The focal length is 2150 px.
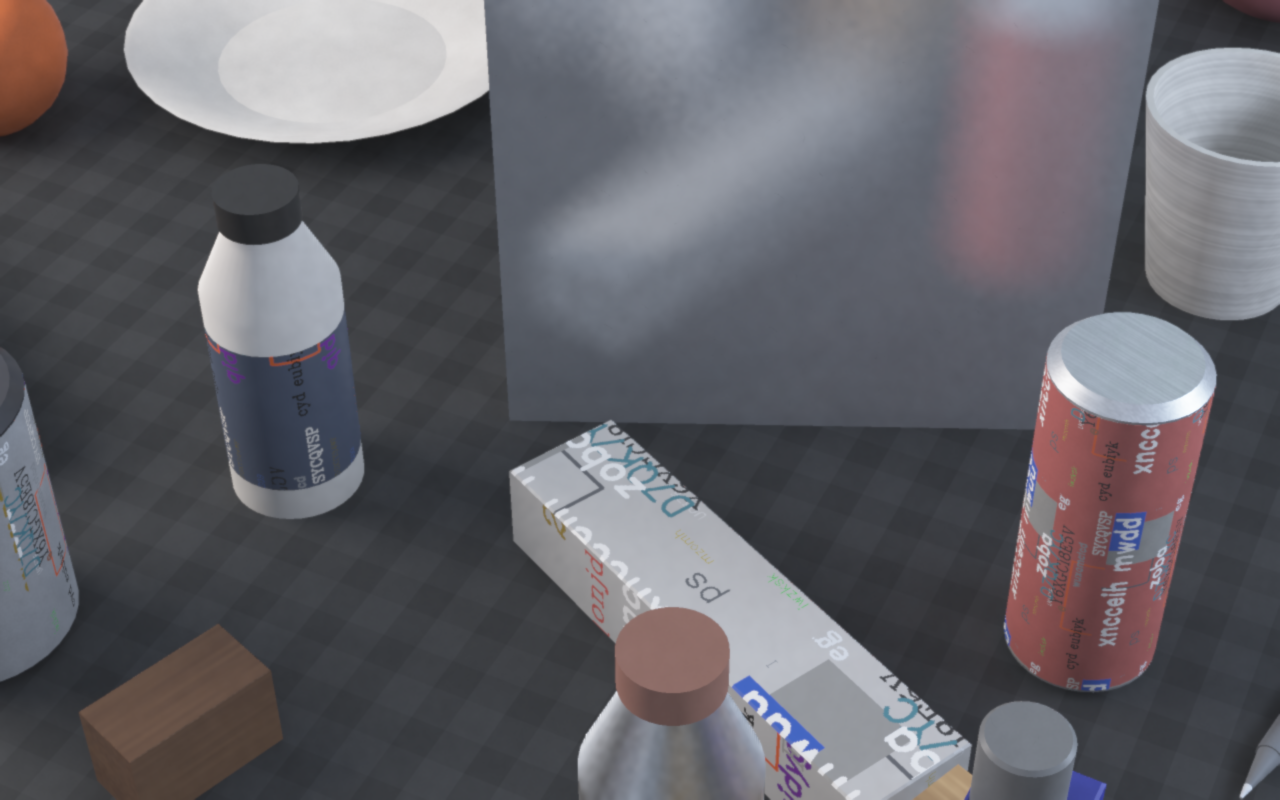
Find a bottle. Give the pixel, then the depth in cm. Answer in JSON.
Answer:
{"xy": [279, 350], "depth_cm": 76.1}

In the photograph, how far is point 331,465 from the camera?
0.81m

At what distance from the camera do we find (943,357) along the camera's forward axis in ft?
2.72

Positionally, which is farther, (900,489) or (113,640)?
(900,489)

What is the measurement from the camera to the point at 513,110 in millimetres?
759

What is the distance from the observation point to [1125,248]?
0.94 meters

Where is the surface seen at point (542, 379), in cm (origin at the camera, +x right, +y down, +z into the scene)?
(-3.8, -0.8, 84.2)

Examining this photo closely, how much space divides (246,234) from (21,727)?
7.36 inches

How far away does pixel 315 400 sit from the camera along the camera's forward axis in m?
0.78

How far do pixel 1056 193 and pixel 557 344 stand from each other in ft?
0.65

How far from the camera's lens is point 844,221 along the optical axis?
0.79 meters

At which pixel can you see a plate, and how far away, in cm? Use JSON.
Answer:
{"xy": [309, 64], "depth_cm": 104.5}

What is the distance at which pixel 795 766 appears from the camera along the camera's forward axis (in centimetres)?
68.9

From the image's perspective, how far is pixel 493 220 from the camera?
956mm

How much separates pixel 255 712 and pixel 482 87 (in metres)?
0.38

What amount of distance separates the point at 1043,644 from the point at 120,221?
461 mm

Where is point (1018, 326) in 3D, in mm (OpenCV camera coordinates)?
(144, -28, 817)

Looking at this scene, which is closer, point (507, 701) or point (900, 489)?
point (507, 701)

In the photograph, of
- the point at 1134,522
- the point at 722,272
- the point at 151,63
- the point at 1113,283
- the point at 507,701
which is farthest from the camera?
the point at 151,63
